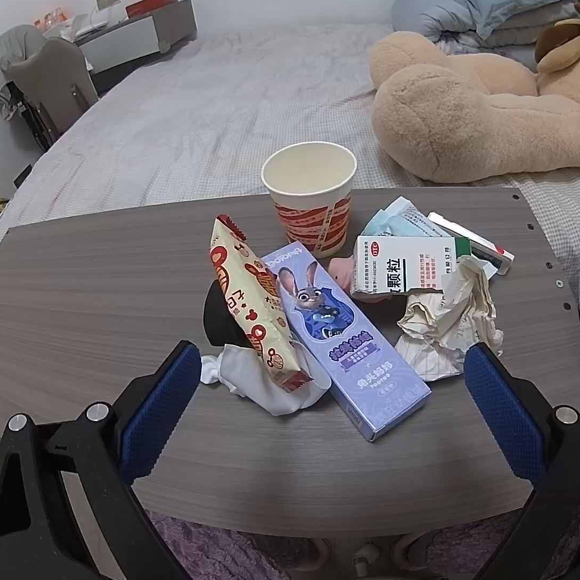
Query: Which side of the paper cup seen at [307, 180] is the inner side, facing the large teddy bear seen at [473, 117], in the image, left or right?
A: right B: left
Result: A: right
Query: Would denying that the paper cup seen at [307, 180] is to the left of the white tissue seen at [441, 327] be a mistake?
A: yes B: no
Result: A: yes
Query: Suppose two copies of the large teddy bear seen at [473, 117] slid sideways at the same speed in opposite directions. Which way, left or right, is the one that exits the photo last going?
A: right B: left
Result: B: left
Query: To correct an aim that landed on the snack wrapper seen at [247, 286] when the white tissue seen at [441, 327] was the target, which way in the image should it move, left or right?
A: left B: right
Result: B: right
